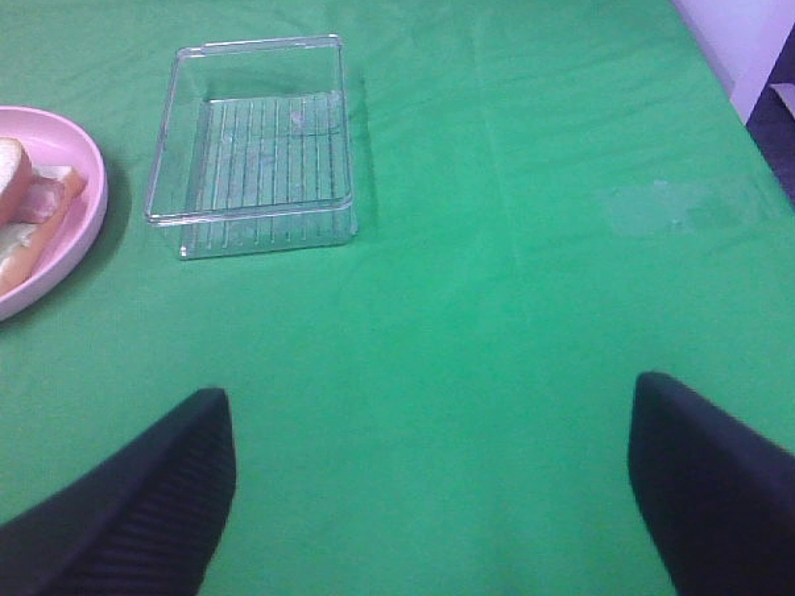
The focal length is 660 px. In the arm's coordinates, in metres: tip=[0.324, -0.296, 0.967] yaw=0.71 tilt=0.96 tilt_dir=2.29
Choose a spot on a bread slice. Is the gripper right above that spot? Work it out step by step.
Bread slice: pixel (16, 166)
Spot straight below the gripper: below the image
Offset right in the image: about -0.261 m
Offset up in the image: about 0.253 m
Image right, in the arm's axes = (cos(yaw), sin(yaw)) = (cos(0.71), sin(0.71)) = (0.758, 0.652)
Image up, in the arm's axes = (-sin(yaw), cos(yaw)) = (-0.652, 0.758)
Move = offset right * image right + offset up * image up = -0.261 * (0.758, 0.652) + 0.253 * (-0.652, 0.758) = (-0.363, 0.022) m
New position = tip + move = (0.324, -0.296) + (-0.363, 0.022) = (-0.039, -0.274) m
Length of the move = sqrt((-0.363)^2 + 0.022^2) = 0.364 m
Lined up (within 0.02 m)? 0.364 >= 0.02, so no
